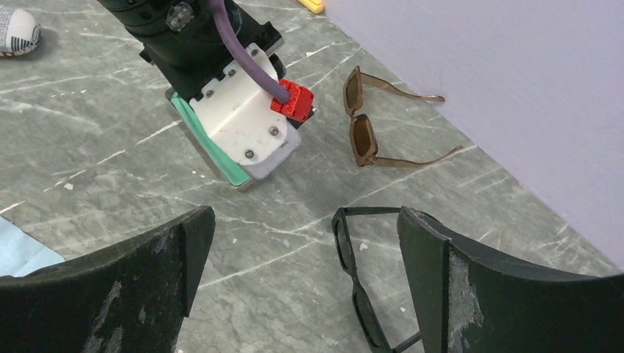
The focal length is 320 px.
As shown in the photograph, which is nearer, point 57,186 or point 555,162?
point 57,186

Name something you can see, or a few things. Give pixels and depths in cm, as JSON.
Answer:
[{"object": "black sunglasses", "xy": [344, 247], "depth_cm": 35.3}, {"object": "brown sunglasses", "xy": [360, 137], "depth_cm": 40.8}]

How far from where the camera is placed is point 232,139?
18.5cm

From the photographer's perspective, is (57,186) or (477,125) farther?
(477,125)

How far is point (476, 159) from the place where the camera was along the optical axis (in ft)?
1.519

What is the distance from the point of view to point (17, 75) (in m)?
0.373

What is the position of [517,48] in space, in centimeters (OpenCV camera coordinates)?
(23.4, -14.9, 37.0)

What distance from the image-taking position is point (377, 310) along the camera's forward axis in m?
0.331

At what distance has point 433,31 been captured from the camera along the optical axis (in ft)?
1.426

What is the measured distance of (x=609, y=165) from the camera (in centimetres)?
36.8

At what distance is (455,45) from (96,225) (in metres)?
0.473

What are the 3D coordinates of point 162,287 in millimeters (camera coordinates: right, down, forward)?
(-49, 36, 100)

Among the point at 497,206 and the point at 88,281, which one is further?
the point at 497,206

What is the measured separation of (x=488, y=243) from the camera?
399mm

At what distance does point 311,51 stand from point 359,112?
0.133 metres

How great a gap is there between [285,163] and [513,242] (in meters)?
0.308

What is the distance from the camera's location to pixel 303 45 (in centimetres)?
50.3

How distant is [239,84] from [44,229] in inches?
10.29
